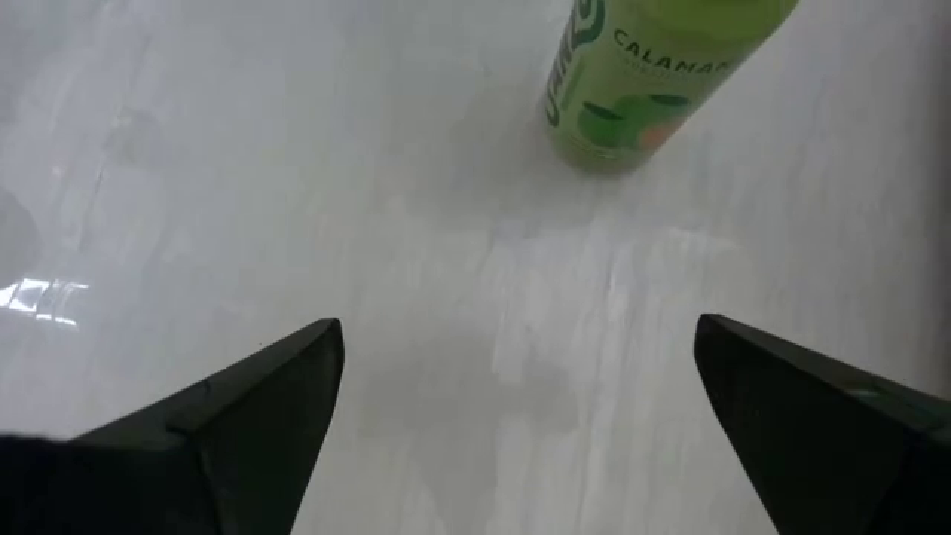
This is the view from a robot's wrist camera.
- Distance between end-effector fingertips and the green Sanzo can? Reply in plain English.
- I estimate 11.0 centimeters.
